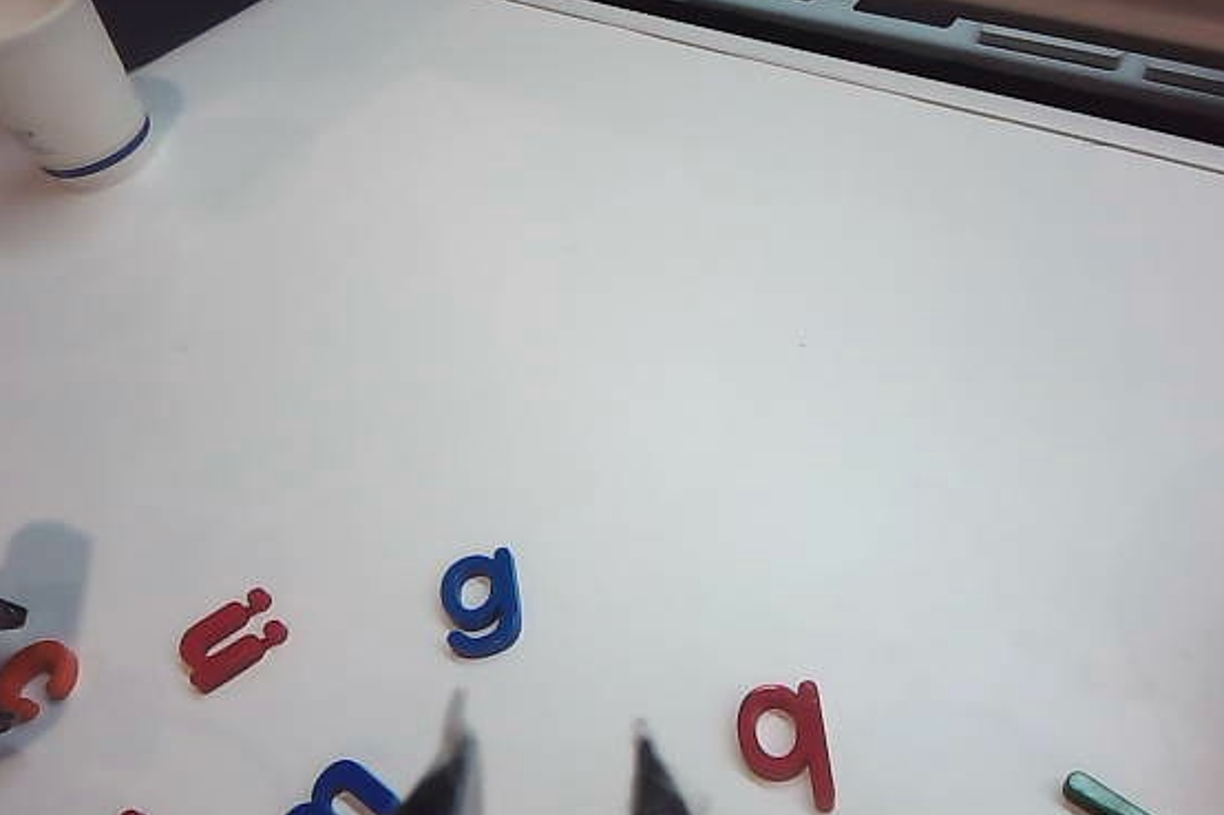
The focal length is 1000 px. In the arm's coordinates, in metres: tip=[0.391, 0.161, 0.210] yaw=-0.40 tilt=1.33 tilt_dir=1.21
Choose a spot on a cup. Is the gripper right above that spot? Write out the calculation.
Cup: pixel (38, 23)
Going straight down, the gripper lands: below the image
Error right in the image ≈ -0.264 m
Error up in the image ≈ 0.348 m
Image right, in the arm's axes = (cos(yaw), sin(yaw)) = (cos(-0.40), sin(-0.40)) = (0.921, -0.389)
Image up, in the arm's axes = (-sin(yaw), cos(yaw)) = (0.389, 0.921)
Move = error right × image right + error up × image up = -0.264 × (0.921, -0.389) + 0.348 × (0.389, 0.921) = (-0.108, 0.423) m
New position = tip + move = (0.391, 0.161) + (-0.108, 0.423) = (0.283, 0.584) m
Length of the move = √((-0.108)² + 0.423²) = 0.437 m
Lined up (within 0.02 m)? 0.437 ≥ 0.02, so no
